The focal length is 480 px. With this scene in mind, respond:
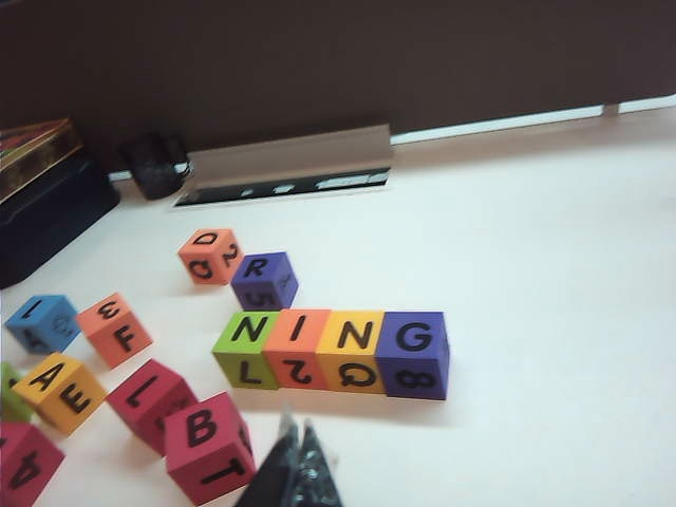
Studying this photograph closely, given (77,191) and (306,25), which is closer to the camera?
(306,25)

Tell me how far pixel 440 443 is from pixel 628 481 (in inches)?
4.80

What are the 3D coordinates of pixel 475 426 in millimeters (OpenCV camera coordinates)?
(99, 131, 364)

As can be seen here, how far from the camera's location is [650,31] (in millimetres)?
617

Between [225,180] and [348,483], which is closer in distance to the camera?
[348,483]

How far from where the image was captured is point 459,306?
1.536 feet

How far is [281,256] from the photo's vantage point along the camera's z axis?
1.720 feet

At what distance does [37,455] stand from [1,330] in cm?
30.3

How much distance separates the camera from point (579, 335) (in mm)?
408

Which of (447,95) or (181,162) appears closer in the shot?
(447,95)

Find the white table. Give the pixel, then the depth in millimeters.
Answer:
(549, 265), 483 millimeters

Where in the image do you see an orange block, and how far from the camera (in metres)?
(209, 255), 0.571 metres

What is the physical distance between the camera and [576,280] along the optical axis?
45.9cm

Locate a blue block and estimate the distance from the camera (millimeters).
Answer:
(41, 322), 541 millimeters

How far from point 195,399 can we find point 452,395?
8.77 inches

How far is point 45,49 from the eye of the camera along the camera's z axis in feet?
2.654

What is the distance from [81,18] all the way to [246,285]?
57.4 centimetres

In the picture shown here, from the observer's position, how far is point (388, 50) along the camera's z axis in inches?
27.47

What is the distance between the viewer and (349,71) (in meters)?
0.728

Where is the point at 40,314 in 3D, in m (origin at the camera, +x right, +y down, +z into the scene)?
(-0.344, 0.070, 0.547)
